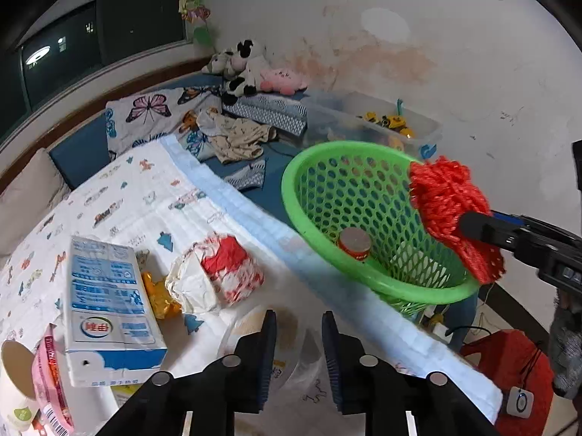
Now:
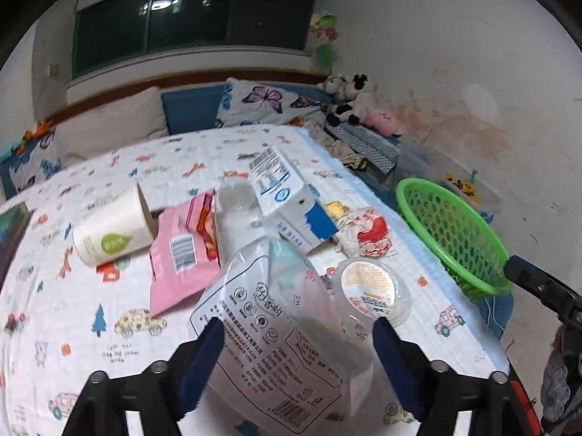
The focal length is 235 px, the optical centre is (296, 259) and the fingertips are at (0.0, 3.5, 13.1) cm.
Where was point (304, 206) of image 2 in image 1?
[93, 364]
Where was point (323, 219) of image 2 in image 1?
[135, 355]
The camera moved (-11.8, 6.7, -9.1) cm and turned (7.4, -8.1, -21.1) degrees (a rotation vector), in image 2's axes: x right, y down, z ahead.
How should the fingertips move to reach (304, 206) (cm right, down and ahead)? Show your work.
Match in image 1: (93, 364)
Lens distortion: too large to triangulate
Depth by eye ~ 18.0 cm
Right of the camera = (x - centre x) * depth / focal length = (304 - 296) * 18.0 / 235 = 0.6 cm
Down from the camera = (y - centre y) * depth / focal length = (206 - 259) * 18.0 / 235 = -4.1 cm
From the fingertips = (right, down, depth) - fingertips = (0.6, -4.1, 18.0) - (0.0, 3.5, 13.1) = (0.6, -7.6, 4.9) cm
Between the fingers? no
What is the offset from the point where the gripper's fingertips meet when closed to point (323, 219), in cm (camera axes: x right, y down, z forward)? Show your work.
Match in image 1: (135, 355)
Lens distortion: too large to triangulate
Depth by eye ~ 19.7 cm
Right of the camera = (x - centre x) * depth / focal length = (323 - 296) * 19.7 / 235 = 2.3 cm
Down from the camera = (y - centre y) * depth / focal length = (219 - 259) * 19.7 / 235 = -3.4 cm
From the fingertips = (right, down, depth) - fingertips = (2.3, -3.4, 19.7) - (0.0, 3.5, 13.1) = (2.3, -6.9, 6.6) cm
Between the fingers? no
